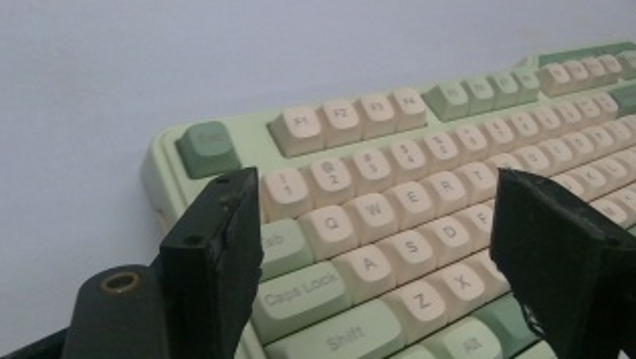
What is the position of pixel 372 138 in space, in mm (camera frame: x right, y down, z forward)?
(24, -18, 194)

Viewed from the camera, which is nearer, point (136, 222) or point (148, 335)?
point (148, 335)

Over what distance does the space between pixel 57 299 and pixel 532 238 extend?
150mm

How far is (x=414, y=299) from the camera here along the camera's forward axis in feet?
0.464

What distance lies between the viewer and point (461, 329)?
0.139m

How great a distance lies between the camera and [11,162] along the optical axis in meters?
0.184

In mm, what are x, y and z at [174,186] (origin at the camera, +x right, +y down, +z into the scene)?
(-50, 3, 157)

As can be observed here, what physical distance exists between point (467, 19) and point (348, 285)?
0.309m

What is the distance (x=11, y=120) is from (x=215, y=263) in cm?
18.1

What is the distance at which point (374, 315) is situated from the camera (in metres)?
0.135

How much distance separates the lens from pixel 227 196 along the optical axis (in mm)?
85

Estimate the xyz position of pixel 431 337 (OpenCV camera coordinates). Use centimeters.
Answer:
(3.6, 5.1, 13.7)

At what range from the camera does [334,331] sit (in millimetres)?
129

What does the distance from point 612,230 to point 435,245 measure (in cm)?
9.0

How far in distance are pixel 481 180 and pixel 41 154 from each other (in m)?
0.189

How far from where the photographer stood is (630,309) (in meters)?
0.067

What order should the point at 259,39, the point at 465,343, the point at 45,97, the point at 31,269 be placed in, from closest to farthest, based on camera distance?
the point at 465,343, the point at 31,269, the point at 45,97, the point at 259,39

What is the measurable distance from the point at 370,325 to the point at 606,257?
3.08 inches

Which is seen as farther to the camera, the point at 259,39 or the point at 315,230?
the point at 259,39

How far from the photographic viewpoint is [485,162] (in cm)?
19.5

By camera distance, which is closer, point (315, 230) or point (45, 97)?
point (315, 230)

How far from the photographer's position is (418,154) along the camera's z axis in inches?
7.25

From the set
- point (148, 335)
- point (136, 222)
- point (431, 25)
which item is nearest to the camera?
point (148, 335)
